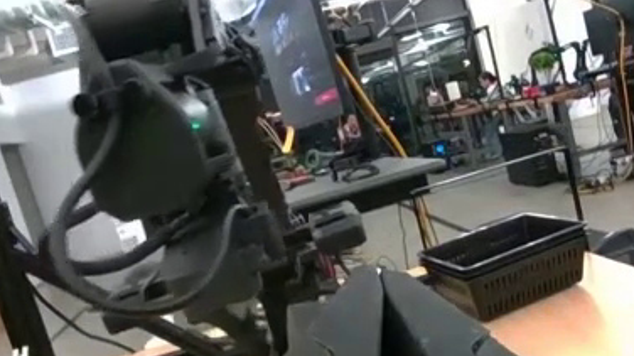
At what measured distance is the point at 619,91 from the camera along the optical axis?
3861 mm

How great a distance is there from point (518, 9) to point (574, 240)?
4467 millimetres

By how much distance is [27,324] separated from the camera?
2.232 feet

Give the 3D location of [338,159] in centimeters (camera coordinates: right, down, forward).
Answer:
(5.5, -4.6, 139.6)

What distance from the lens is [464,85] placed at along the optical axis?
4660 mm

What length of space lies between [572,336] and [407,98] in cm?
425.2

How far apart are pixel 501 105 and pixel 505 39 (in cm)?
58.9

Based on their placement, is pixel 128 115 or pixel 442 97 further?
pixel 442 97

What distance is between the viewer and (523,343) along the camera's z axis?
0.524m

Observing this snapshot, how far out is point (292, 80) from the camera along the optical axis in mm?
1279

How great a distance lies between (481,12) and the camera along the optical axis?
182.40 inches

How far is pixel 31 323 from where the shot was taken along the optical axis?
68.2 cm

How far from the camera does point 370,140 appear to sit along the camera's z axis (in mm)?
1385

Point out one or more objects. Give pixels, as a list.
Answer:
- black basket [505,260]

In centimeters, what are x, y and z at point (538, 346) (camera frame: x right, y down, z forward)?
(21.3, 16.2, 51.4)

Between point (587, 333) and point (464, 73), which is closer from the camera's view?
point (587, 333)

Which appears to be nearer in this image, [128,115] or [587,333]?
[128,115]

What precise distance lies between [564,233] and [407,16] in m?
4.345
